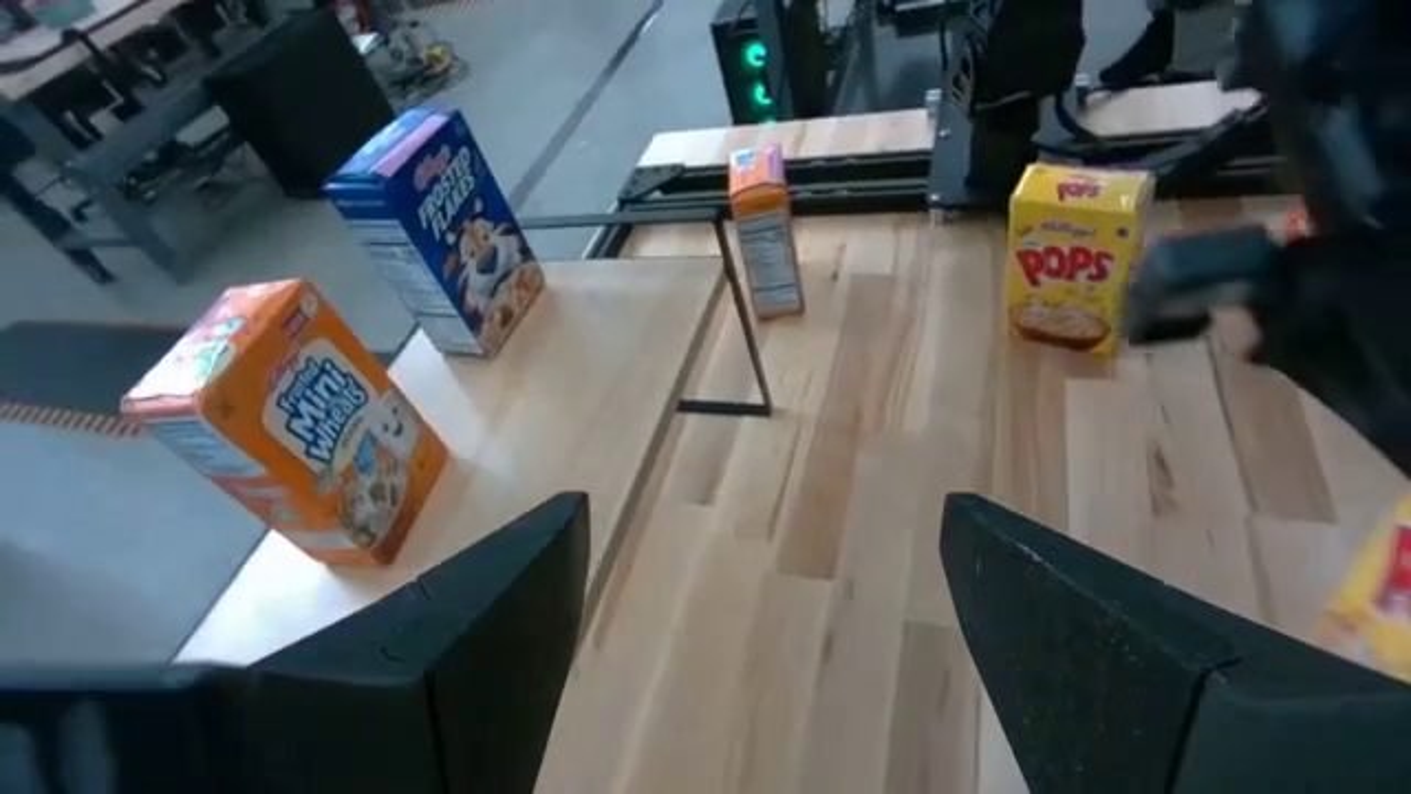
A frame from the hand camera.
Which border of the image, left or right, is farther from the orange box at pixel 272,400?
Right

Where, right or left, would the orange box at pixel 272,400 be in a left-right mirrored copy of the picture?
Right

